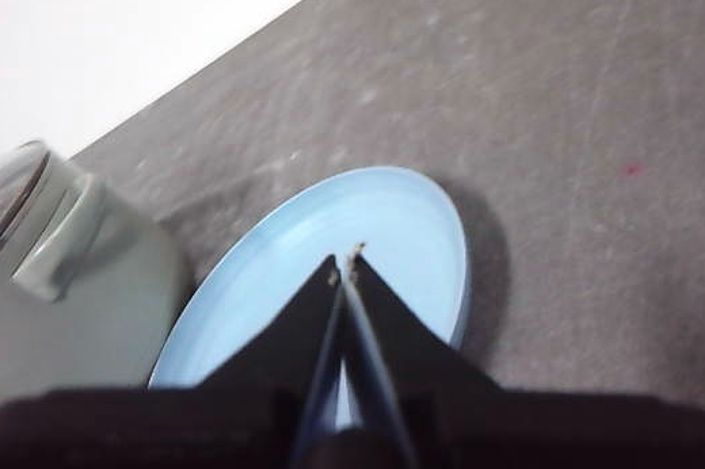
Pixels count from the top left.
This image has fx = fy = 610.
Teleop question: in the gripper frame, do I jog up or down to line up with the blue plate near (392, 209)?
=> It's down.
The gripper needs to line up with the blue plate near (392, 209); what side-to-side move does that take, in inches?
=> About 1.1 inches to the right, I think.
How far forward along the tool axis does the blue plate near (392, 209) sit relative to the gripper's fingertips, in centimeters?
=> Still 19.3 centimeters.
